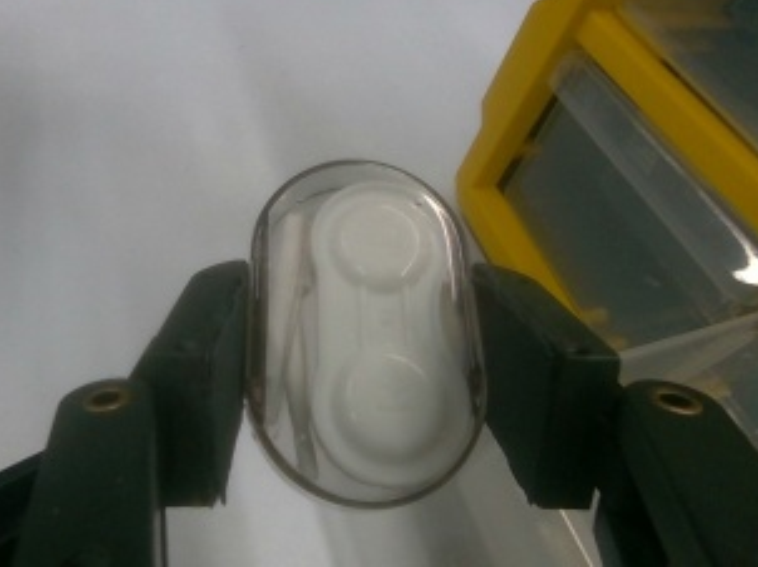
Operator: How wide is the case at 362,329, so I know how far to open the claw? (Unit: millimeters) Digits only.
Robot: 36
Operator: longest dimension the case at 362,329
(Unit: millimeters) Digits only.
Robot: 56
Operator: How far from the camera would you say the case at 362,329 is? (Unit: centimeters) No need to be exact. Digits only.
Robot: 8
